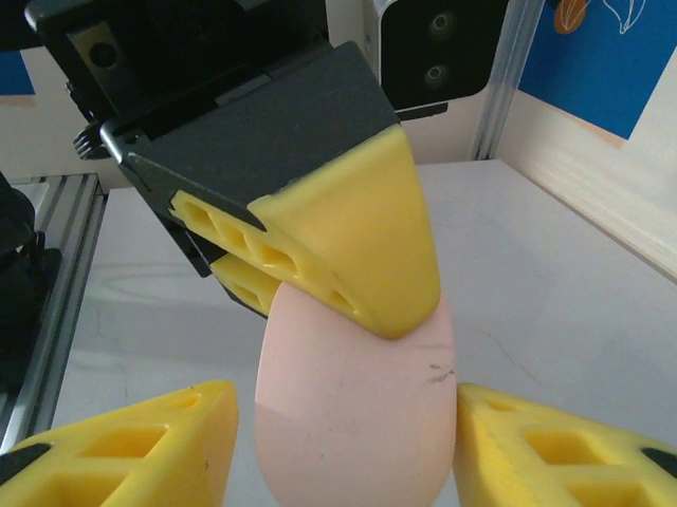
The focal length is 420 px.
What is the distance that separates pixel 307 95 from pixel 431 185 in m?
0.651

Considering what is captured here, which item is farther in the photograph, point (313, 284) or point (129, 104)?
point (129, 104)

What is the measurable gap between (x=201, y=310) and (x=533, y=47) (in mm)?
705

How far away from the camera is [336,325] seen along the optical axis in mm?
86

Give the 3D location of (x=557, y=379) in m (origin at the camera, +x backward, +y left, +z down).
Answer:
(-0.395, -0.214, 0.123)

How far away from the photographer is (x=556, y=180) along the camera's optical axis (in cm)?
70.8

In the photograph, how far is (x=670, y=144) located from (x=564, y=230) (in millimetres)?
165

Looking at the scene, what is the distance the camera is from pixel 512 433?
6.7cm

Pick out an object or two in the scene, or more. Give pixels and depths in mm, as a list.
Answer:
- pink charging case (354, 412): 80 mm

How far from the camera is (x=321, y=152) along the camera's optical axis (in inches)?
3.01

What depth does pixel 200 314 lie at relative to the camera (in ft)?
1.424

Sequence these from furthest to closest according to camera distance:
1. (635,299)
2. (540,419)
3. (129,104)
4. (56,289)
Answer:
(635,299)
(56,289)
(129,104)
(540,419)

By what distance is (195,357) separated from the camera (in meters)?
0.388

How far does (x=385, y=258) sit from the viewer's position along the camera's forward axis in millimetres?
75

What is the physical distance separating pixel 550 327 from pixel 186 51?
462 millimetres

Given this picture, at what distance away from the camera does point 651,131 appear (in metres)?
0.553

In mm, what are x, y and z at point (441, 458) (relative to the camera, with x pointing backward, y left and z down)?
(-79, -21, 40)

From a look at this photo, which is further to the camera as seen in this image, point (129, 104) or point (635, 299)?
point (635, 299)
